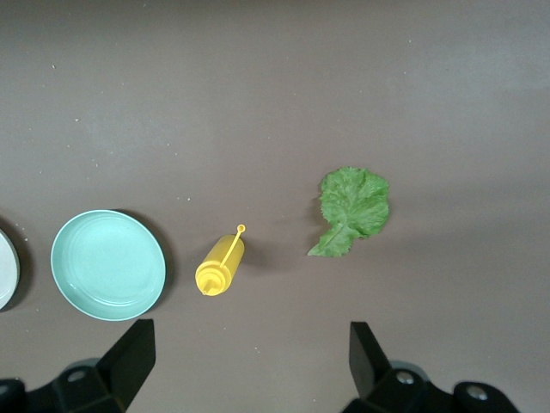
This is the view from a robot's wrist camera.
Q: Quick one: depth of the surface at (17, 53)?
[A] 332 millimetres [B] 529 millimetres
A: [B] 529 millimetres
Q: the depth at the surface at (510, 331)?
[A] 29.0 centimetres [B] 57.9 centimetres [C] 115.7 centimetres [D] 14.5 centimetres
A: [B] 57.9 centimetres
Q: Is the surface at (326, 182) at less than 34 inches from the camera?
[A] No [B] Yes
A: [B] Yes
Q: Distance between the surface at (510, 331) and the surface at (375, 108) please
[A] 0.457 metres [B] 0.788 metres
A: [A] 0.457 metres
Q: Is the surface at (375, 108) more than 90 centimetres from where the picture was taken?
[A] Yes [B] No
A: [B] No
